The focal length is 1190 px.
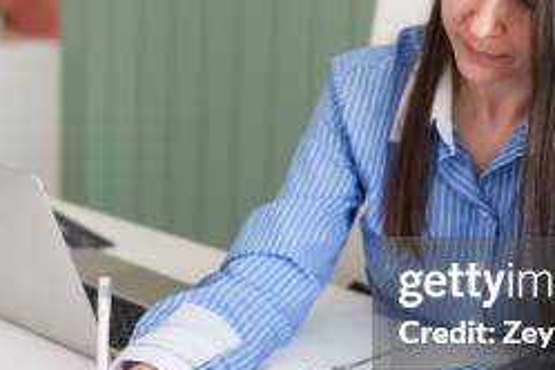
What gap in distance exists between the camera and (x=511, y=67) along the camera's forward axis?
1.34 meters

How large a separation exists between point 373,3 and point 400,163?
103 cm

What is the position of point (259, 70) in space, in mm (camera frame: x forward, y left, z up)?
(2615, 39, 253)

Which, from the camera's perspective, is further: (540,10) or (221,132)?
(221,132)

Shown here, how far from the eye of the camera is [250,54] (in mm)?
2623

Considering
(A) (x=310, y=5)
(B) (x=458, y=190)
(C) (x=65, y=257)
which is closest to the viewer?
(C) (x=65, y=257)

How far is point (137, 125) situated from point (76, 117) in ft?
0.63

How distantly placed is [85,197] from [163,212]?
0.26 metres

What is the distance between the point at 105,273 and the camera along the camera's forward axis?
4.83ft

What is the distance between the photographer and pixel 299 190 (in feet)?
4.81

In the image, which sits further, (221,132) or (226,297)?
(221,132)

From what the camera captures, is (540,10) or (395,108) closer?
(540,10)

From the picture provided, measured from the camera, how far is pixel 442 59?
145 centimetres

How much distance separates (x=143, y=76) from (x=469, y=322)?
1.62 metres

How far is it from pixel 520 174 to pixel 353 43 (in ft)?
3.78

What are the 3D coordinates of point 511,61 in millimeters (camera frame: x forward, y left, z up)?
(1320, -259, 137)

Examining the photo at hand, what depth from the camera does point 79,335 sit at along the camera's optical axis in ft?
3.97

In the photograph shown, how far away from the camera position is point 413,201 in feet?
4.78

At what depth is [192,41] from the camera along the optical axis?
107 inches

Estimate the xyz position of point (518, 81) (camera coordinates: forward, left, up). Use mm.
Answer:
(1409, -284, 123)

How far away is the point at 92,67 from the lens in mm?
2909

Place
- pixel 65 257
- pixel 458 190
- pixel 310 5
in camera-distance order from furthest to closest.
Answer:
pixel 310 5 > pixel 458 190 > pixel 65 257

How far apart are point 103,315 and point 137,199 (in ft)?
6.45
